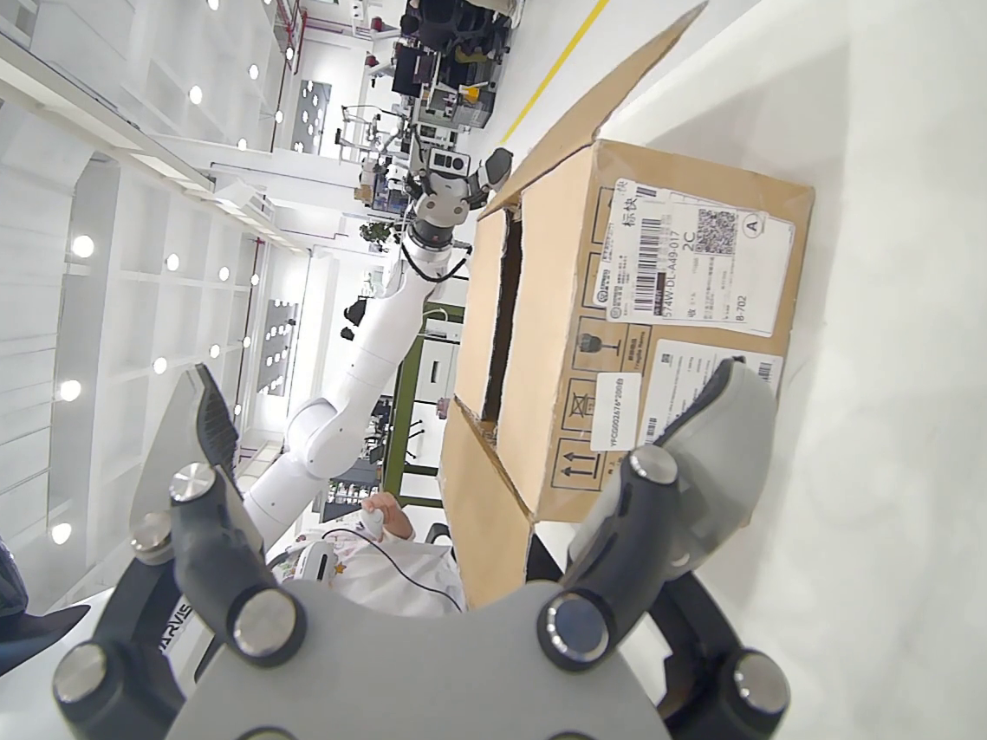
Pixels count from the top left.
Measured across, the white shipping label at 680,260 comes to 80 mm.
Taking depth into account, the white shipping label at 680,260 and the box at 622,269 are 42 mm apart.
